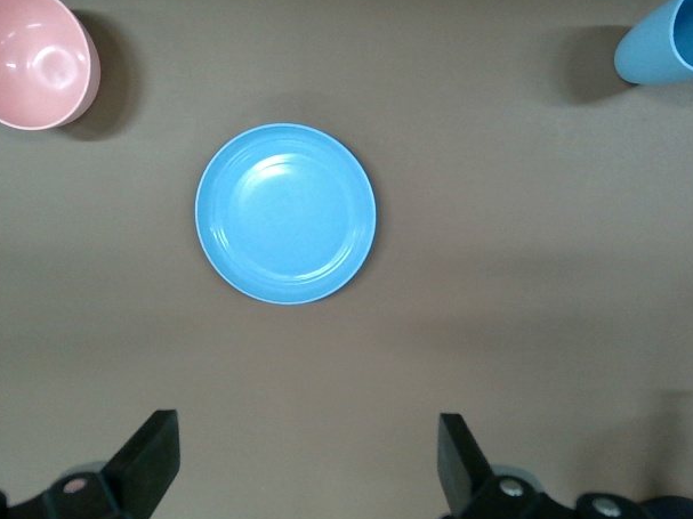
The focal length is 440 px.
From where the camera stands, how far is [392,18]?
465mm

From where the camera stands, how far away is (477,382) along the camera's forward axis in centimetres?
53.9

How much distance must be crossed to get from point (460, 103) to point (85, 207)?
0.44 meters

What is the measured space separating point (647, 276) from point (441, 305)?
0.24 metres

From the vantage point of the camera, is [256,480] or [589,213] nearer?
[589,213]

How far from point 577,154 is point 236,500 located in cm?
59.9

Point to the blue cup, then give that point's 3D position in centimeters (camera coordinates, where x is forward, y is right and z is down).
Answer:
[665, 38], at (37.9, 27.2, -19.0)

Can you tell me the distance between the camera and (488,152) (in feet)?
1.60

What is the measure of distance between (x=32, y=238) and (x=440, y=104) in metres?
0.50

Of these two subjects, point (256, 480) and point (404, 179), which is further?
point (256, 480)

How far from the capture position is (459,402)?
0.54 metres

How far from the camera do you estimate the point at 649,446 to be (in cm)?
55.0

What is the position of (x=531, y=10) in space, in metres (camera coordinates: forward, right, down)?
(0.461, 0.193, -0.260)

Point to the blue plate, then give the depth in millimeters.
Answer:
[287, 215], 500 millimeters

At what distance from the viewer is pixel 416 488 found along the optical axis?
0.57 metres

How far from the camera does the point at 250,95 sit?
48.3 centimetres

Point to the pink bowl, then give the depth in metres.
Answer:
(29, 55), 0.466 metres

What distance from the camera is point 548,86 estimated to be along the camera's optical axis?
474mm

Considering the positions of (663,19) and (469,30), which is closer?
(663,19)

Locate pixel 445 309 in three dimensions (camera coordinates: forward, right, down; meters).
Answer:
(0.523, 0.117, 0.059)
